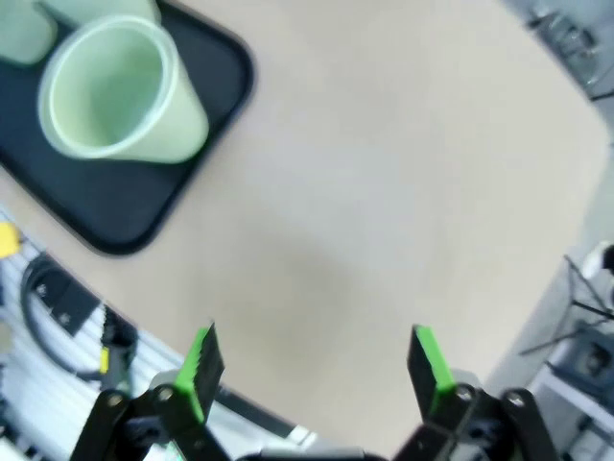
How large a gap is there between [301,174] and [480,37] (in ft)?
0.935

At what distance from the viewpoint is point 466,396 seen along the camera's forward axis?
0.086 meters

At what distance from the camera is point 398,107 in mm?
339

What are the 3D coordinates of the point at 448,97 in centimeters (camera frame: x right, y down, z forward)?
(15.4, -16.1, 34.4)

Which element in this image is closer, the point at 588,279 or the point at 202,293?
the point at 202,293

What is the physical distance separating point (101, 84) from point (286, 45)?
0.194m

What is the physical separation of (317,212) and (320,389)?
0.197m

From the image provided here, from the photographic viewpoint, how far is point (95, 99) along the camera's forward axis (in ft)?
0.658

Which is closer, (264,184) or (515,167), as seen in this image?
(264,184)

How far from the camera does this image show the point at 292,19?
1.028ft

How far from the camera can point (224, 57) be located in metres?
0.306

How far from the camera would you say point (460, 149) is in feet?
1.157

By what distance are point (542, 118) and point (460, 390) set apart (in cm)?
42.8

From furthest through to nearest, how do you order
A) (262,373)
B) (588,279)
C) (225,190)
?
(588,279)
(262,373)
(225,190)

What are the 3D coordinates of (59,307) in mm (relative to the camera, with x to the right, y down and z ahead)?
(-400, 105, 449)

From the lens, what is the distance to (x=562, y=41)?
2.754 ft

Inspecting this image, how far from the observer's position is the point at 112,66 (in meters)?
0.192

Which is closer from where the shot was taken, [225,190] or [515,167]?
[225,190]

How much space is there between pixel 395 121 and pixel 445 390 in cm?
30.5

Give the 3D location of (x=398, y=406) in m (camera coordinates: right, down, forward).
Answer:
(0.109, 0.202, 0.386)

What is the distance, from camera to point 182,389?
0.315ft

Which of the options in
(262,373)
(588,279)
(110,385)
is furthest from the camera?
(588,279)

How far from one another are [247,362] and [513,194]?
14.38 inches
